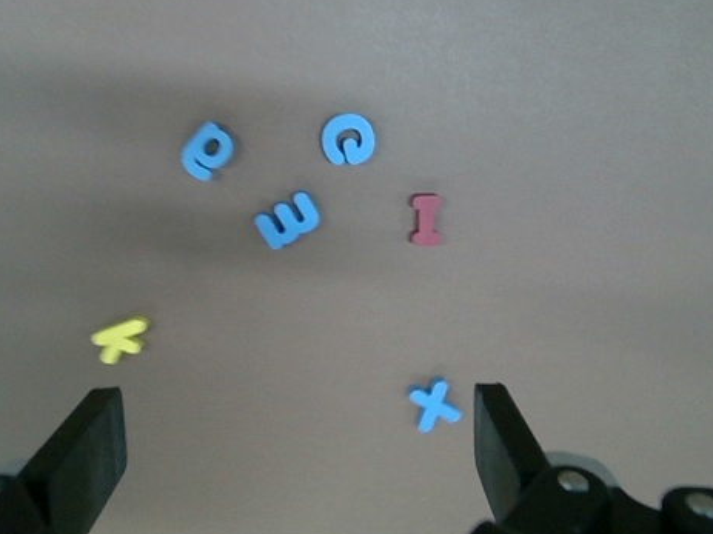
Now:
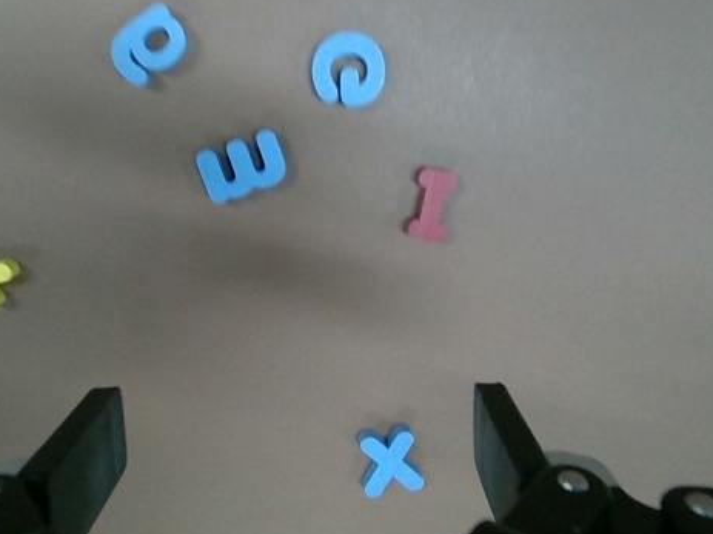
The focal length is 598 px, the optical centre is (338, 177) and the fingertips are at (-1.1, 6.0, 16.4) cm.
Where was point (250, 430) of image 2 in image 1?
[329, 401]
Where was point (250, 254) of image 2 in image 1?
[305, 279]
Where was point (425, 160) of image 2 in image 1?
[415, 190]
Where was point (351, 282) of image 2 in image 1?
[378, 284]
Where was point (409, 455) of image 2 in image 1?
[446, 397]
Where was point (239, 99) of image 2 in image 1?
[276, 175]
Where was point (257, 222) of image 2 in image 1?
[305, 256]
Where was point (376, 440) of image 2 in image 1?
[420, 392]
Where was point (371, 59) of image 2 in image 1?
[363, 129]
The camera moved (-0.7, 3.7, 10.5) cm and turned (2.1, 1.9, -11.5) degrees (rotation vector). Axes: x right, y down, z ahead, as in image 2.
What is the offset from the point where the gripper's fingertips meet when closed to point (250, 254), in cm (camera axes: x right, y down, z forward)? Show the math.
Match in image 1: (305, 279)
Lens distortion: small
Without the rotation = (305, 279) rotated by (-2.1, -1.9, 11.5) degrees = (263, 291)
Parallax in y = 291 - 254 = 37 px
Pixels from centre = 291 - 177 = 114 px
Depth = (focal length * move down - pixels from centre * move ahead) / parallax = (598 * 3.7 - 114 * 10.5) / 37 = (2212.6 - 1197) / 37 = 1015.6 / 37 = 27.4 cm
Right of the camera = (x - centre x) * depth / focal length = (250 - 338) * 27.4 / 598 = -4.0 cm
Down from the camera = (y - centre y) * depth / focal length = (254 - 177) * 27.4 / 598 = 3.5 cm
Offset = (right, down, depth) - fingertips = (-4.0, 3.5, 27.4) - (-1.1, 6.0, 16.4) = (-2.9, -2.5, 11.0) cm
Would the fingertips close on that exact spot? no
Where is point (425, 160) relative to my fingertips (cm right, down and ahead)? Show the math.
Match in image 1: (415, 190)
Lens distortion: small
Without the rotation = (415, 190) rotated by (-2.1, -1.9, 11.5) degrees = (389, 225)
Parallax in y = 225 - 160 = 65 px
Pixels from centre = 225 - 177 = 48 px
Depth = (focal length * move down - pixels from centre * move ahead) / parallax = (598 * 3.7 - 48 * 10.5) / 65 = (2212.6 - 504) / 65 = 1708.6 / 65 = 26.3 cm
Right of the camera = (x - centre x) * depth / focal length = (425 - 338) * 26.3 / 598 = 3.8 cm
Down from the camera = (y - centre y) * depth / focal length = (160 - 177) * 26.3 / 598 = -0.7 cm
Offset = (right, down, depth) - fingertips = (3.8, -0.7, 26.3) - (-1.1, 6.0, 16.4) = (4.9, -6.7, 9.9) cm
Would the fingertips close on that exact spot? no
